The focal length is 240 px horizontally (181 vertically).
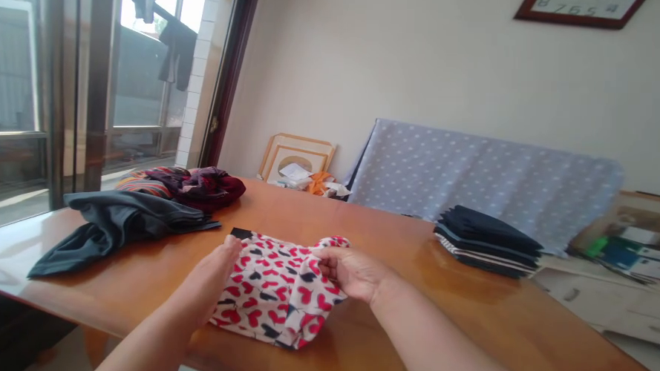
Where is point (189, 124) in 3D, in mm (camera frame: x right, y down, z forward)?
(-963, -554, 1420)

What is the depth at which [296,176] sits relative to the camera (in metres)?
1.620

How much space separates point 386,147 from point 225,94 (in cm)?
108.9

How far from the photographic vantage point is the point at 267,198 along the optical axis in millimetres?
871

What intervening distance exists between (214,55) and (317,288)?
5.106 ft

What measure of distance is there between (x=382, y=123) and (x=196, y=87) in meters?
1.190

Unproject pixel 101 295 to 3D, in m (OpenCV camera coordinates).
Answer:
(-0.350, 0.229, 0.323)

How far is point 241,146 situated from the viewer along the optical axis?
1647 mm

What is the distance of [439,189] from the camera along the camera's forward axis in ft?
5.602

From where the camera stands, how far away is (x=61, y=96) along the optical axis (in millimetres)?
508

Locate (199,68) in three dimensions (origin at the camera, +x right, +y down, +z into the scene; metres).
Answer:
(-0.784, -0.950, 1.219)

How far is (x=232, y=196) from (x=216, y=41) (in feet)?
4.066

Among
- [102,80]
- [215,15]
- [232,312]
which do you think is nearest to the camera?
[232,312]

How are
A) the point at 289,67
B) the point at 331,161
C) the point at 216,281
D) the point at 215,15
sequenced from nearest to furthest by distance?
the point at 216,281 < the point at 215,15 < the point at 289,67 < the point at 331,161

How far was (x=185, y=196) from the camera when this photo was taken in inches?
22.82

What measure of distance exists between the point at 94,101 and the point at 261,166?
1243 mm

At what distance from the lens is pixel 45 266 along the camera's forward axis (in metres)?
0.312

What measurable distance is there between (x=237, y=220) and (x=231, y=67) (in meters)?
1.250

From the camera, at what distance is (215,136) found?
143.3 cm

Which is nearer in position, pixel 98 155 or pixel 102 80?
pixel 102 80

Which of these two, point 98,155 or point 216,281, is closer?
point 216,281

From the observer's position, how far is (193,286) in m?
0.275

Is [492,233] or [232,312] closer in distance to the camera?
[232,312]
